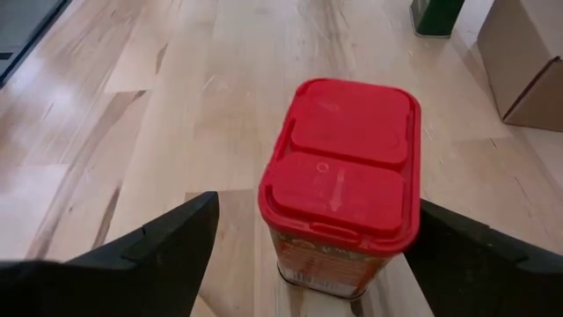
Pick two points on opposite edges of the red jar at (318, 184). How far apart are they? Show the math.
True size ≈ 4.5 cm
Edge pixels: (262, 176), (419, 200)
Apparent size = sqrt((419 - 262)^2 + (200 - 176)^2) = 159 px
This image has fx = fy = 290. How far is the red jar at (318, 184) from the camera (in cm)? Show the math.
Distance = focal length * true size / apparent size = 290 * 4.5 / 159 = 8.2 cm
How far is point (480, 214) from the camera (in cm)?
16.2
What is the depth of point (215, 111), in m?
0.22
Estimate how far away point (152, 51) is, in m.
0.28
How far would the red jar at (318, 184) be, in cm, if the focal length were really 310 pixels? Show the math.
Distance = focal length * true size / apparent size = 310 * 4.5 / 159 = 8.8 cm
